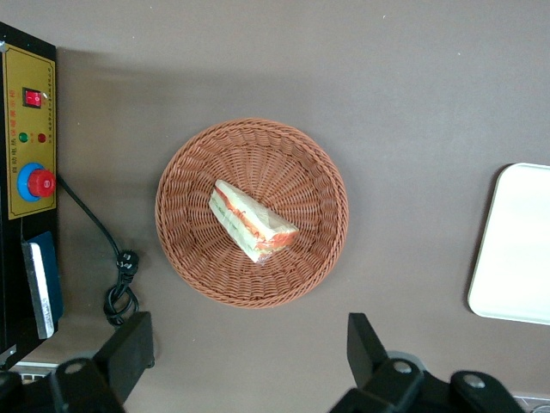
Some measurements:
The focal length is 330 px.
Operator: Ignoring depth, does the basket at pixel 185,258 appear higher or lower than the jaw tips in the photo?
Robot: higher
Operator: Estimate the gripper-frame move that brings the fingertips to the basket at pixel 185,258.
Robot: left 5.3 inches; down 3.4 inches; forward 14.4 inches
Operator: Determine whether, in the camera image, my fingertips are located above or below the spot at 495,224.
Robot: below
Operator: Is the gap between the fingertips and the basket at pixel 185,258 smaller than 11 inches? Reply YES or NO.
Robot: NO
